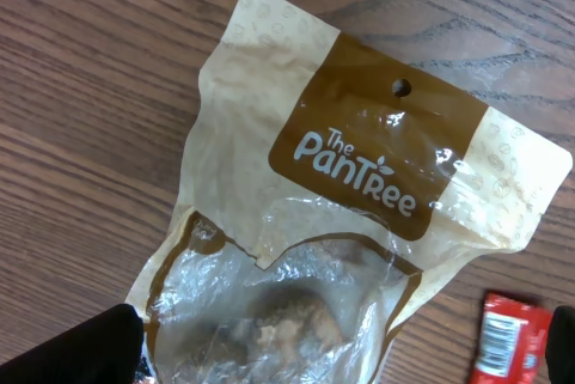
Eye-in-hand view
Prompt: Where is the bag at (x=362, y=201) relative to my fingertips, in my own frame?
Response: 10 mm right, 1 mm up and 65 mm forward

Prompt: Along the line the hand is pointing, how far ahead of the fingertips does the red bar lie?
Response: About 69 mm

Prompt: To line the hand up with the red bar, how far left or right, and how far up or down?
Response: 83 mm right and 84 mm down

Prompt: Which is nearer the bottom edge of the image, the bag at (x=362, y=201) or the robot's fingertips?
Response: The robot's fingertips

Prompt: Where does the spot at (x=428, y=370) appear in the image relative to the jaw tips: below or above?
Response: Below

